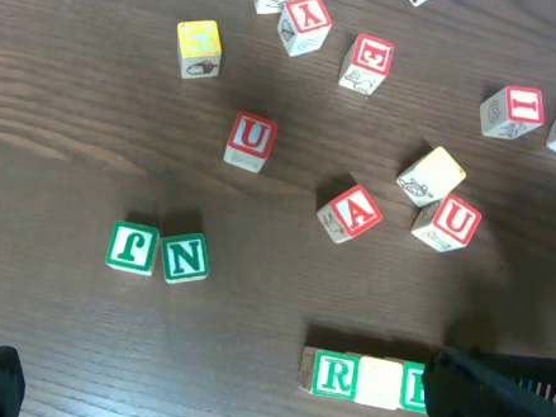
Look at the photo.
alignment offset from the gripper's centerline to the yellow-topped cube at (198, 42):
Left 1.5 centimeters / up 6.0 centimeters
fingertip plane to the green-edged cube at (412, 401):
12.0 centimeters
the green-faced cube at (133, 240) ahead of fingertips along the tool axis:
17.0 centimeters
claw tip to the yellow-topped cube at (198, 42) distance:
27.2 centimeters
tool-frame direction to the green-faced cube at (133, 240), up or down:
Down
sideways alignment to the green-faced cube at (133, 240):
Left 5.6 centimeters
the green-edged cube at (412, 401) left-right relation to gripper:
Right
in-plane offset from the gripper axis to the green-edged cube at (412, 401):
Right 12.7 centimeters / down 14.9 centimeters
